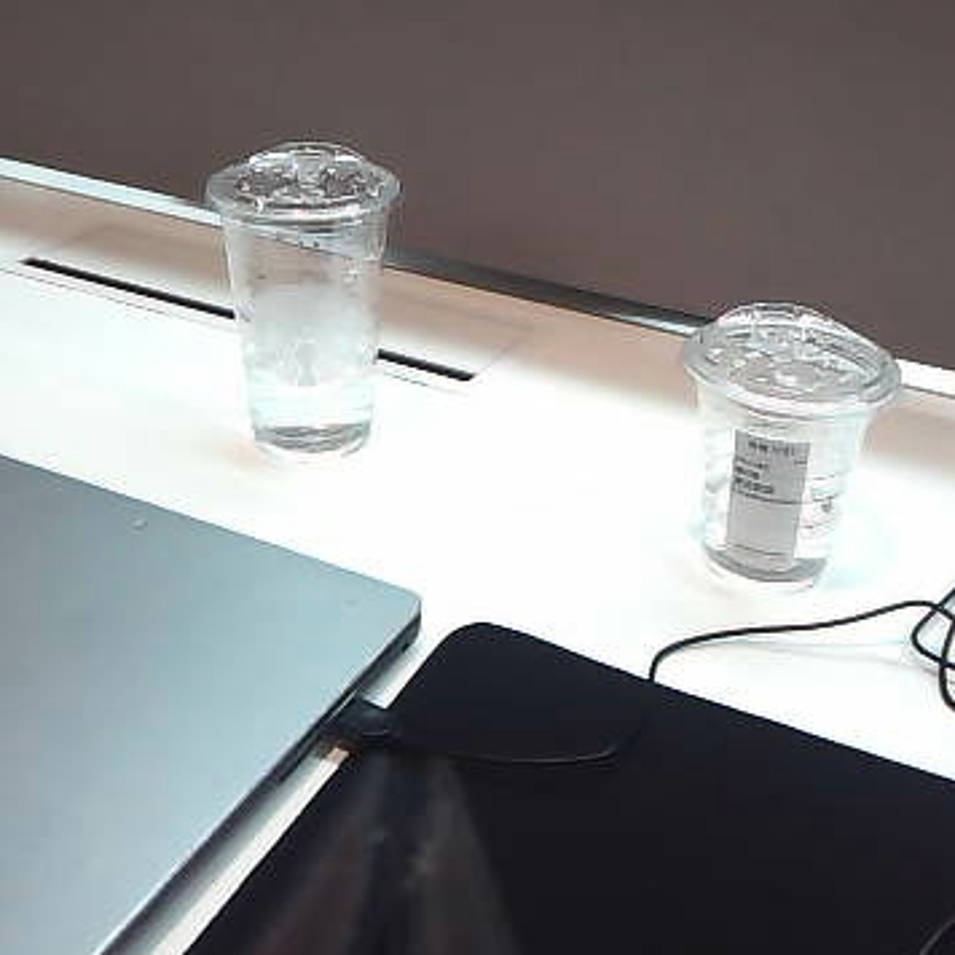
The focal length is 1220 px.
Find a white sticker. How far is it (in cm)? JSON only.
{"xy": [765, 492], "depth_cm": 53.1}
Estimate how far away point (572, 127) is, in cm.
78.6
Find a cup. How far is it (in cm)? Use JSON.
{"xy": [795, 384], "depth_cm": 51.8}
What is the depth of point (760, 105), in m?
0.723
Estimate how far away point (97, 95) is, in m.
0.966
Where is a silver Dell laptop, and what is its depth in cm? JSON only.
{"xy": [9, 690], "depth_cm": 44.9}
